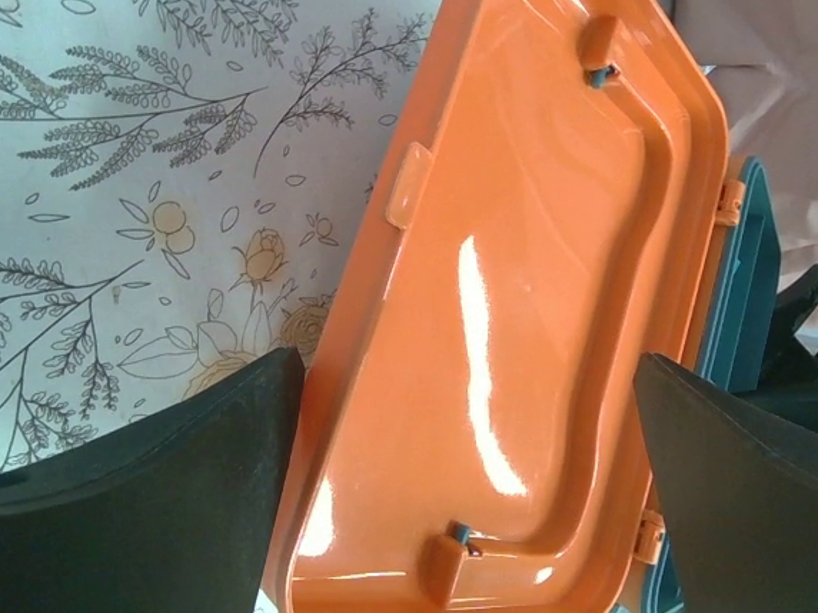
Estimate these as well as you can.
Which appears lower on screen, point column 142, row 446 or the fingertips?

point column 142, row 446

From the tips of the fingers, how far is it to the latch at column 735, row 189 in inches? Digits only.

6.4

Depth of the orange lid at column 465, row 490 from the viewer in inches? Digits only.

7.5

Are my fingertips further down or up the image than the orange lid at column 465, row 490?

up

